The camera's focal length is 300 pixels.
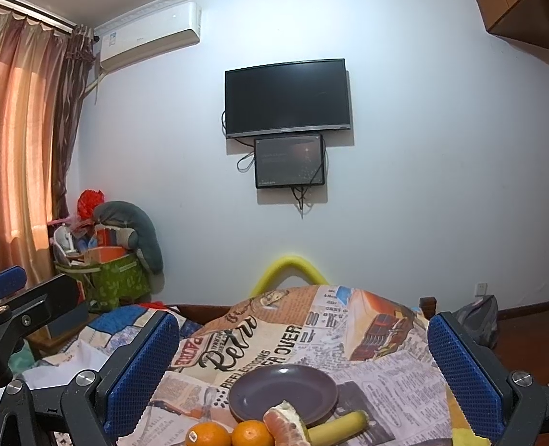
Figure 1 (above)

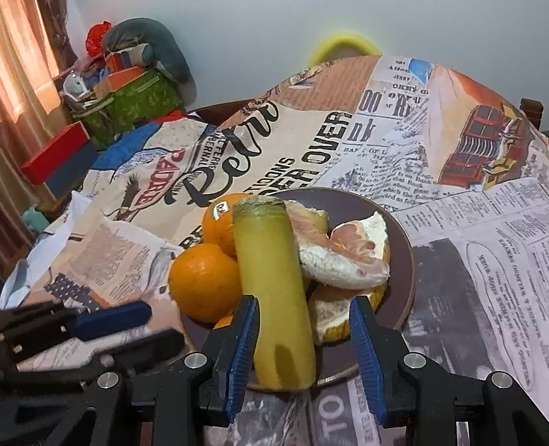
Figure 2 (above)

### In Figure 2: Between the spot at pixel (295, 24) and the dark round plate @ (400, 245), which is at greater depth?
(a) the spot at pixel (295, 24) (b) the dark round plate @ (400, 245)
(a) the spot at pixel (295, 24)

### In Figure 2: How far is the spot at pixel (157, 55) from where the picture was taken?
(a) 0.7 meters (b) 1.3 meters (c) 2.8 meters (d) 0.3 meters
(b) 1.3 meters

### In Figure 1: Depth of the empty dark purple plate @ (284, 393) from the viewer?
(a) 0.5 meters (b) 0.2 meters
(a) 0.5 meters

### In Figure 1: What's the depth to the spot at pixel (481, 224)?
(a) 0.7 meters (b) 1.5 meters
(b) 1.5 meters

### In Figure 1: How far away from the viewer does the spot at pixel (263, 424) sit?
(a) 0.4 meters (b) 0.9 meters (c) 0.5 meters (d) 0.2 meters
(a) 0.4 meters

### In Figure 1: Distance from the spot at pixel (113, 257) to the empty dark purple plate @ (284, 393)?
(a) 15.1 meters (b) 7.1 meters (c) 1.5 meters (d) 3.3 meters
(c) 1.5 meters

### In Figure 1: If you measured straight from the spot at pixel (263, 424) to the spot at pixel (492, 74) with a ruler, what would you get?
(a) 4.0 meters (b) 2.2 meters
(b) 2.2 meters

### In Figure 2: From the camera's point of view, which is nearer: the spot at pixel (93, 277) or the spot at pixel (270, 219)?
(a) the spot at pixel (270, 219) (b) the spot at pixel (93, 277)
(a) the spot at pixel (270, 219)

